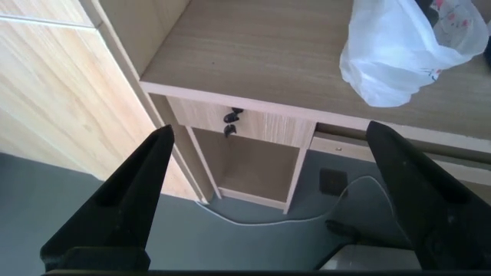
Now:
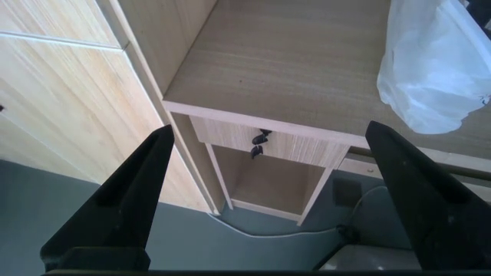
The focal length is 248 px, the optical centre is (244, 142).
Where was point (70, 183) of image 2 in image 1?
[64, 175]
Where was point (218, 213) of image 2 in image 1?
[206, 202]
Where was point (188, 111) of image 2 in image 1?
[164, 91]
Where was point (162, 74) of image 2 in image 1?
[138, 56]
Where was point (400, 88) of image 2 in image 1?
[353, 64]
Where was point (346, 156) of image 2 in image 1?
[314, 134]
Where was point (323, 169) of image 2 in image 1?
[297, 149]
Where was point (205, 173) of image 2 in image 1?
[189, 159]
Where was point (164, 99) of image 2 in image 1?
[141, 80]
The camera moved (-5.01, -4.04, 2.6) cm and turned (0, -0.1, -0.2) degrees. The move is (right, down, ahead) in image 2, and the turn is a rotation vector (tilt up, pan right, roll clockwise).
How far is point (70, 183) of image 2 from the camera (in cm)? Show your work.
Match in image 1: (64, 175)
Lens distortion: small
With the camera's turn undone = (64, 175) rotated by (0, 0.1, 0.2) degrees = (65, 174)
Parallax in y = 174 − 183 = -9 px, too small to triangulate
Depth by eye ≈ 117.7 cm
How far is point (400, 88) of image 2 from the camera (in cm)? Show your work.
Match in image 1: (353, 64)
Lens distortion: small
With the camera's turn undone = (353, 64) rotated by (0, 0.1, 0.2) degrees = (354, 64)
Parallax in x = 354 − 400 = -46 px
Pixels from centre = 354 − 244 = 110 px
Depth = (focal length × move right − pixels from centre × move ahead) / parallax = (248 × (-5.01) − 110 × 2.6) / (-46) = (-1242.48 − 286) / (-46) = -1528.48 / (-46) = 33.2 cm
